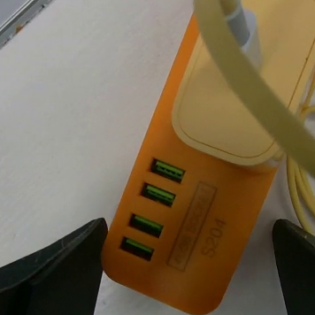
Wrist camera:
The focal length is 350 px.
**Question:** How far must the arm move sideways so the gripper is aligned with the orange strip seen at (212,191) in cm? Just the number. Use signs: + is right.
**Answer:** +0.8

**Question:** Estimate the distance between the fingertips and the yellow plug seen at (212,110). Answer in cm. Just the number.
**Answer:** 7.5

